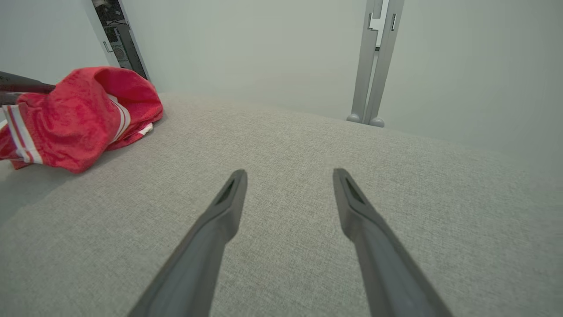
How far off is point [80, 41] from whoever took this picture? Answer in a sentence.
Seen from the camera, point [80, 41] lies at a depth of 648 mm.

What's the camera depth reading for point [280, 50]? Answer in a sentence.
Seen from the camera, point [280, 50] lies at a depth of 655 mm.

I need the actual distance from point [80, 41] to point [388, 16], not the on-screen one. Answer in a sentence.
From point [80, 41] to point [388, 16] it is 891 mm.

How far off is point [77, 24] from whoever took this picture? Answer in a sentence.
Point [77, 24] is at a depth of 630 mm.

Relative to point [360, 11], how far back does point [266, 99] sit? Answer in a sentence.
With point [360, 11] set to zero depth, point [266, 99] sits at 266 mm.

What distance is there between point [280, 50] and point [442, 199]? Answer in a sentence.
In the real scene, point [280, 50] and point [442, 199] are separated by 599 mm, point to point.

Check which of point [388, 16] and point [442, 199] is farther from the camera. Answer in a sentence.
Comparing how far point [388, 16] and point [442, 199] are from the camera, the farther is point [388, 16].

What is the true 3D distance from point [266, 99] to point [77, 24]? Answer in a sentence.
The segment joining point [266, 99] and point [77, 24] has a length of 627 mm.

